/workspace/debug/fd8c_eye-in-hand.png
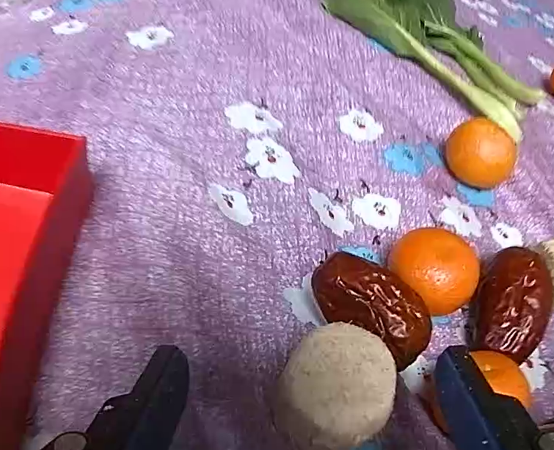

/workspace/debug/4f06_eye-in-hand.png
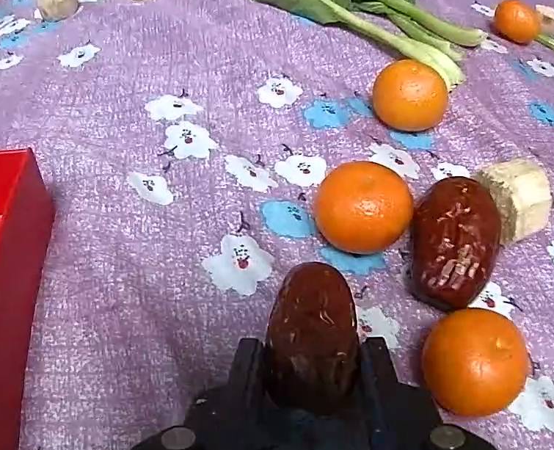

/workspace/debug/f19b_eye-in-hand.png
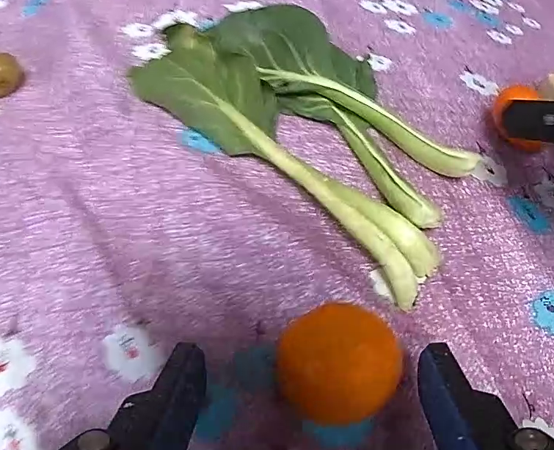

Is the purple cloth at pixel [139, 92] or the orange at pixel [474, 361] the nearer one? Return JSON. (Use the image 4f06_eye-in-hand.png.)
{"answer": "orange"}
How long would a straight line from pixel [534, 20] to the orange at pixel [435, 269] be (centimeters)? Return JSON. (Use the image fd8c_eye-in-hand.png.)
{"answer_cm": 42}
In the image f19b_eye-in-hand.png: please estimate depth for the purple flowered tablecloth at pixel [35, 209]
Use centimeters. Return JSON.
{"answer_cm": 16}
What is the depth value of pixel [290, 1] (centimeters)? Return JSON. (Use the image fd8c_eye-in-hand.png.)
{"answer_cm": 29}
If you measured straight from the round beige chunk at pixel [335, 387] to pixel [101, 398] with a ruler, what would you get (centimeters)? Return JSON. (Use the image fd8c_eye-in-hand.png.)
{"answer_cm": 7}
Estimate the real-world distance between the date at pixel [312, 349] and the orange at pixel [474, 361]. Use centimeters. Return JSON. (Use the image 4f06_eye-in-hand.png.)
{"answer_cm": 5}
